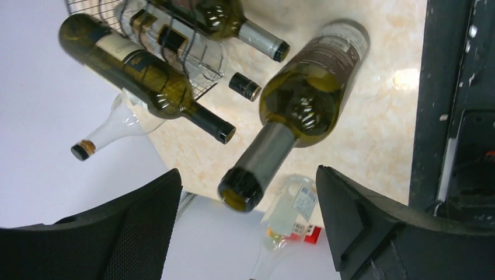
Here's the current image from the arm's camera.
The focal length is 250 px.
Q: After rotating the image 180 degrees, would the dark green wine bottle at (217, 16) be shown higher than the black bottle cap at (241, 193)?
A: No.
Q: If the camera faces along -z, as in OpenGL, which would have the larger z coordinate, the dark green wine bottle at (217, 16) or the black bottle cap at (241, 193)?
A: The black bottle cap.
